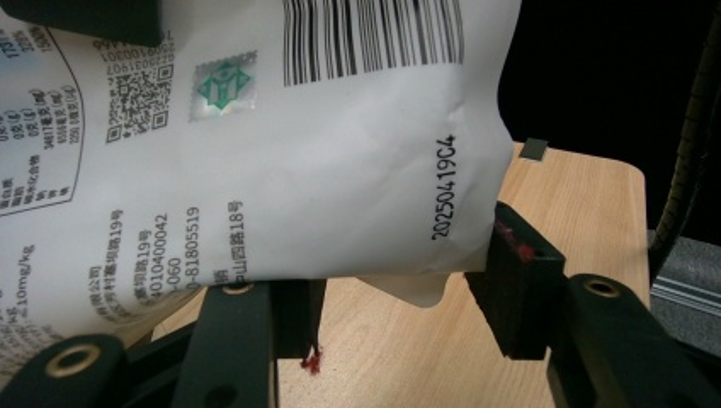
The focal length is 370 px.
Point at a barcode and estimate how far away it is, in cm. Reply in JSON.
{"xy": [349, 38], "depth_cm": 5.9}
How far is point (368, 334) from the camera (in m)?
0.202
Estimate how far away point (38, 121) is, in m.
0.066
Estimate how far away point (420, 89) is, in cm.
5.6
